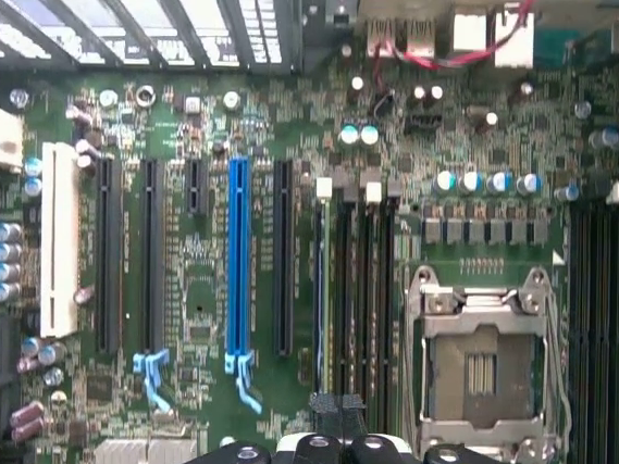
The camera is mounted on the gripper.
Along the camera's viewing axis, the spot at pixel 445,27 is 19.5 centimeters out.
The camera is separated from the spot at pixel 44,138 by 20.8 centimeters.
Of the spot at pixel 312,183 and the spot at pixel 16,3, nearest the camera position is the spot at pixel 16,3.
From where the picture was taken, the spot at pixel 545,190 is about 21.1 centimeters away.
Relative to the camera, the spot at pixel 121,376 sits at a depth of 20.4 centimeters.
The camera is separated from the spot at pixel 428,413 by 20.2 centimeters.
Taking depth into account, the spot at pixel 445,27 and the spot at pixel 312,183 are 9.2 centimeters apart.
